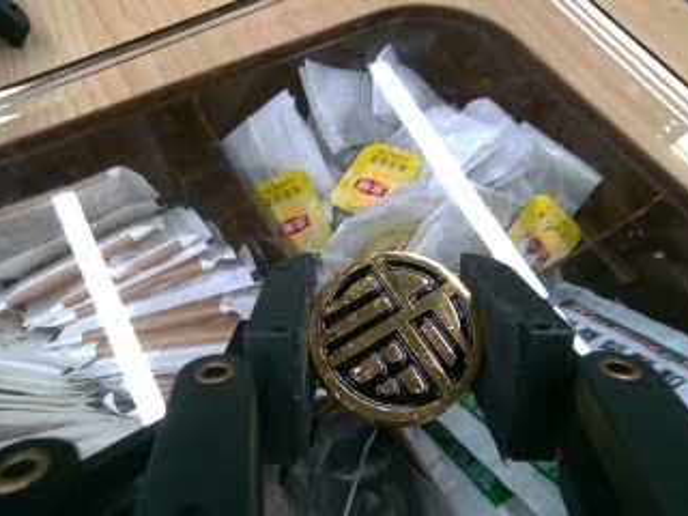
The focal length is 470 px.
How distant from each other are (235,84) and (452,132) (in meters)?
0.087

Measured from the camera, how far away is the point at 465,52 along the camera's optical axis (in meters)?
0.206

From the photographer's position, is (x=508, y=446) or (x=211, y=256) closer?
(x=508, y=446)

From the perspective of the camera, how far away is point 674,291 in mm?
174

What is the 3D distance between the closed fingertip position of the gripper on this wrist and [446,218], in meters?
0.061

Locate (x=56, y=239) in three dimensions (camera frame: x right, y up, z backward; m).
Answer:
(-0.098, 0.006, -0.160)

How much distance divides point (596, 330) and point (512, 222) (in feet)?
0.165

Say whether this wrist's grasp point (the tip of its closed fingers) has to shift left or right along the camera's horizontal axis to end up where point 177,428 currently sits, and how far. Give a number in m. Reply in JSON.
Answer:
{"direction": "left", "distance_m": 0.030}

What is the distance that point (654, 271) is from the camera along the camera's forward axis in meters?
0.177

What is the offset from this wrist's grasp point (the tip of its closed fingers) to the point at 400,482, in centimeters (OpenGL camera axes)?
(0.5, -5.1, -0.7)

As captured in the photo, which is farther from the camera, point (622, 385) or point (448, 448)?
point (448, 448)

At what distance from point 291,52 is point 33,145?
100mm

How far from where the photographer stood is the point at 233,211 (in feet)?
0.630

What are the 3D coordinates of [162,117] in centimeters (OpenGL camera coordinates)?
(-6.8, 5.3, -17.5)

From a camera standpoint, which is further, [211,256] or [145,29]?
[145,29]

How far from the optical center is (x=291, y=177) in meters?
0.180

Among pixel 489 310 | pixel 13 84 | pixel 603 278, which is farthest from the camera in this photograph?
pixel 13 84

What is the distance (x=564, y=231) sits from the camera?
189mm

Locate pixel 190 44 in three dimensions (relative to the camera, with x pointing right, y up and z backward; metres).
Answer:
(-0.090, 0.126, -0.274)

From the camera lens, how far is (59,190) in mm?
162

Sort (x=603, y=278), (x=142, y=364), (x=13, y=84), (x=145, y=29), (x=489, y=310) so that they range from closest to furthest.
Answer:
1. (x=489, y=310)
2. (x=142, y=364)
3. (x=603, y=278)
4. (x=13, y=84)
5. (x=145, y=29)

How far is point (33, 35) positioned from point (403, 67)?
0.222 metres

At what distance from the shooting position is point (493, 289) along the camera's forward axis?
0.282 ft

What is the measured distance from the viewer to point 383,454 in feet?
0.409

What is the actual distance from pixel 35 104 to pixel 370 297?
9.76 inches

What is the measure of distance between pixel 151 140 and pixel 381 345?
138mm

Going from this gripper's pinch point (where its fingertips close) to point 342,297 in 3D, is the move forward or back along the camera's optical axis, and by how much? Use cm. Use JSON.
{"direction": "back", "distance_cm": 2.0}
